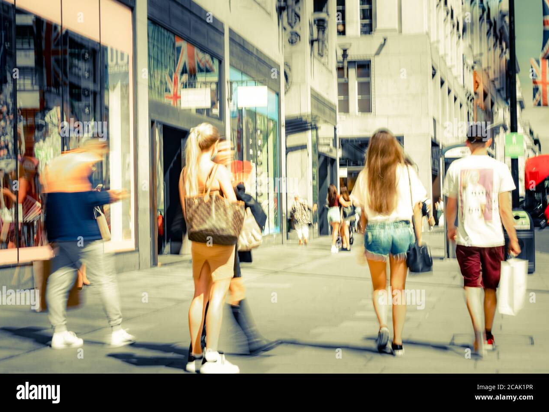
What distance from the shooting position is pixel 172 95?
1488cm

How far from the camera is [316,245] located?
68.7 feet

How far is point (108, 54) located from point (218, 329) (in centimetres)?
868

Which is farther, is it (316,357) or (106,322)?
(106,322)

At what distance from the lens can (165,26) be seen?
14469 millimetres

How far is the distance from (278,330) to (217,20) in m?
11.9

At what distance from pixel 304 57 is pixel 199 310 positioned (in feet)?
68.3

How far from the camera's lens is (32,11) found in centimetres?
1056

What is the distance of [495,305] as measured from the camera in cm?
578

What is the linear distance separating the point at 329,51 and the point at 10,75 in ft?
68.7

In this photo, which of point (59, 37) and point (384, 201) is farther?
point (59, 37)

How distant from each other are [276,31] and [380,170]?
18240mm

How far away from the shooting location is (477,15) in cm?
5818

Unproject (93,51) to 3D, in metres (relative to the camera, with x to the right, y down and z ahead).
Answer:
(-3.10, -2.63, 12.17)

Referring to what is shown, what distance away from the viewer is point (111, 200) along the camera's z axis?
6036 mm

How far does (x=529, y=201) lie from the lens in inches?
1619

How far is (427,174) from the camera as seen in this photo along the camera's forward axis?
36.4 m

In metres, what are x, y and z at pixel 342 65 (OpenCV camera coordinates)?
(3.43, -7.13, 36.12)

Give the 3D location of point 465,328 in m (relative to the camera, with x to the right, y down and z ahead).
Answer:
(1.84, 1.18, 6.87)

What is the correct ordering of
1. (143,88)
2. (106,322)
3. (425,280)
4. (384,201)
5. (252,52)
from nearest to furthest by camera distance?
(384,201), (106,322), (425,280), (143,88), (252,52)

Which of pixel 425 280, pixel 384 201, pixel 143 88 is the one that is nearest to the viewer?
pixel 384 201

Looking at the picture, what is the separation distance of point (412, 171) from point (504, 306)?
1.30 metres

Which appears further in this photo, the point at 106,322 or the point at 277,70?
the point at 277,70
